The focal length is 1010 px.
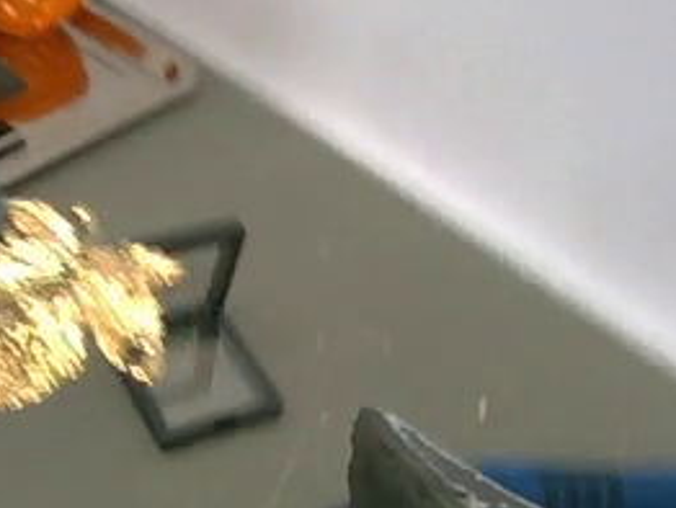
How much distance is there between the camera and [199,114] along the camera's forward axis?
0.713 meters

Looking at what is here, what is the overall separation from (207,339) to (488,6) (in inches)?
10.81

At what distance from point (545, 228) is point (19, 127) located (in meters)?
0.347

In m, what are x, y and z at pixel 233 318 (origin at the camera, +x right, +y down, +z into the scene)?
(-0.060, 0.036, 0.568)

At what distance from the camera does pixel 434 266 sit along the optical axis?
647 millimetres

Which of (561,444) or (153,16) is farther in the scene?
(153,16)

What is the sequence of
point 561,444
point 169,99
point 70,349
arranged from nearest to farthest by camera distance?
point 70,349 → point 561,444 → point 169,99

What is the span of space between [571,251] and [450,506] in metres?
0.584

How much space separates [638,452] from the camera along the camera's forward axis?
0.570m

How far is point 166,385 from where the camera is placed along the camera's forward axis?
51.1 cm

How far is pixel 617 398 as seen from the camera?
59.9 centimetres

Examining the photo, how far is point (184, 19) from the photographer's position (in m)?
0.807

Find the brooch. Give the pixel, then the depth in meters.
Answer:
(45, 297), 0.163 meters

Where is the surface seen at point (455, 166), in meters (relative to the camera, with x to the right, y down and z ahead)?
(0.075, -0.058, 0.707)

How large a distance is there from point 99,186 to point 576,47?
29.6 centimetres

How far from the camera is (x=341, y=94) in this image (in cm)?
74.2

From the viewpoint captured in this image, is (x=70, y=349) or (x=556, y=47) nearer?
(x=70, y=349)

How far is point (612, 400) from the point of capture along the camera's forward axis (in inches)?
23.46
